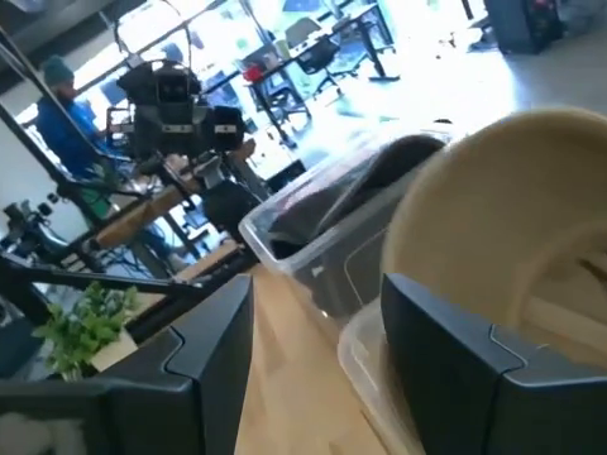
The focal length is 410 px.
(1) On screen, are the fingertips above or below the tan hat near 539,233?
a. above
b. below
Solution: b
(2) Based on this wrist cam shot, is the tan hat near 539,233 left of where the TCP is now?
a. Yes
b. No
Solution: b
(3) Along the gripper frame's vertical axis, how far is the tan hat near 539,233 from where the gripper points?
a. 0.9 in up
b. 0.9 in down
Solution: b
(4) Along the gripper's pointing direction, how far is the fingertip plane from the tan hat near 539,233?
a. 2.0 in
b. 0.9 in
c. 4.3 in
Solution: c
